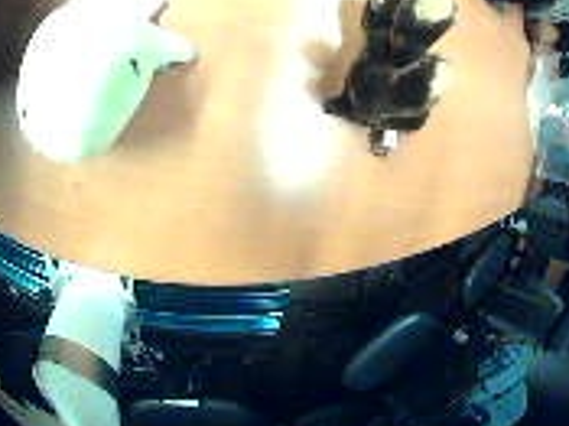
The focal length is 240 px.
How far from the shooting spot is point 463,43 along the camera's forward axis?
301 mm

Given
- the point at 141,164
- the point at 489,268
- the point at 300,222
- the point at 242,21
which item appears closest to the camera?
the point at 242,21

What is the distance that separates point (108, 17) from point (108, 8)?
11mm

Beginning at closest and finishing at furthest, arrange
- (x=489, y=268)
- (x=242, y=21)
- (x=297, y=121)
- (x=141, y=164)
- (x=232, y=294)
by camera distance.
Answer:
1. (x=242, y=21)
2. (x=141, y=164)
3. (x=297, y=121)
4. (x=232, y=294)
5. (x=489, y=268)

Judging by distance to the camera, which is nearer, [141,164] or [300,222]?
[141,164]

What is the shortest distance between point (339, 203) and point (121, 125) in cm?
26.7

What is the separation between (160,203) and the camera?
0.265 metres

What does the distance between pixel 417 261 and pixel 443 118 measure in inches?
67.34

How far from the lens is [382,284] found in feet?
5.686

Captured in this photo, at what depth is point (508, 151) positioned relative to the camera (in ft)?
1.598

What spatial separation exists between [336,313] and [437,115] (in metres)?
1.566

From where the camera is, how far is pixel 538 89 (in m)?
0.409

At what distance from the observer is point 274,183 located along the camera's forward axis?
0.293 meters

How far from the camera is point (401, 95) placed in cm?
17.8

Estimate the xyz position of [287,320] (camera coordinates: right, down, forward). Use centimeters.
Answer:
(0.5, 65.8, 154.9)

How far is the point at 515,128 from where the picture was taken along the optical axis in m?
0.471

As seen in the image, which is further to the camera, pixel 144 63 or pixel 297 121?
pixel 297 121

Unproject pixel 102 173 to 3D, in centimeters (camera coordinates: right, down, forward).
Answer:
(-19.2, -2.1, 23.3)

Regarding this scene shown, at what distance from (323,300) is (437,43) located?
1.537 metres

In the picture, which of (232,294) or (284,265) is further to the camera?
(232,294)

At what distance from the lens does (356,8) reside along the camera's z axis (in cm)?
22.3

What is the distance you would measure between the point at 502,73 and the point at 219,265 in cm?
69.3

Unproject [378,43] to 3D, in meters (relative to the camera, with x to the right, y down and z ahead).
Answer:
(0.101, -0.173, 0.204)
